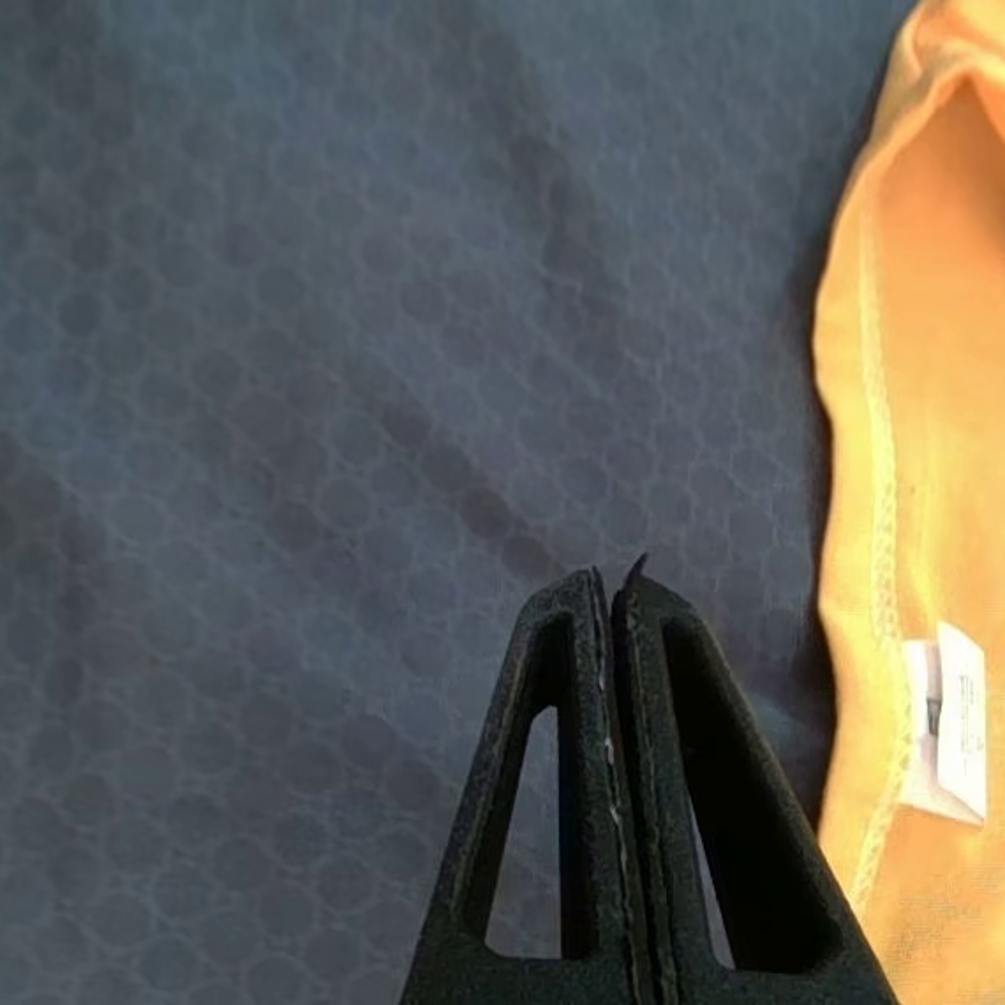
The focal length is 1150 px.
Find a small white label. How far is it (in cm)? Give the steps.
Position in the image: (947, 764)
Endpoints: (945, 625), (945, 815)
Apparent size = 815 - 625 = 190 px
Real size ≈ 2.7 cm
Distance from the camera = focal length * real size / apparent size = 1150 * 2.7 / 190 = 16.3 cm
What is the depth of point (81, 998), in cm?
14.3
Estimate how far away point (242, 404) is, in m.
0.158
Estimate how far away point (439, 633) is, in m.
0.157
